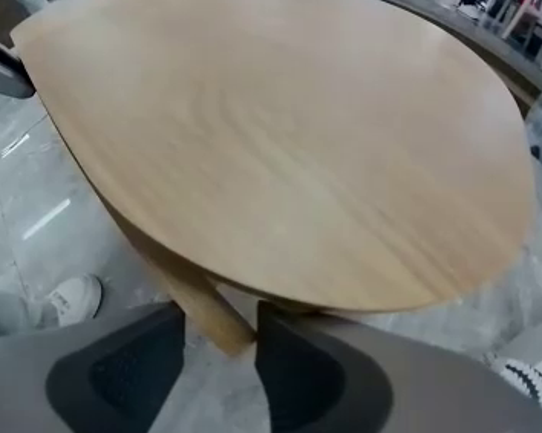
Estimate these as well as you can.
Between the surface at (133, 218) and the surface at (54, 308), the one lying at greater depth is the surface at (54, 308).
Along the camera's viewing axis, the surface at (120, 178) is 8 cm out.
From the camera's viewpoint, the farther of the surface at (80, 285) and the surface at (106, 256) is the surface at (106, 256).
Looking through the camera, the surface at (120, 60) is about 11 cm away.
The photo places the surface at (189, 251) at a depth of 8 cm.
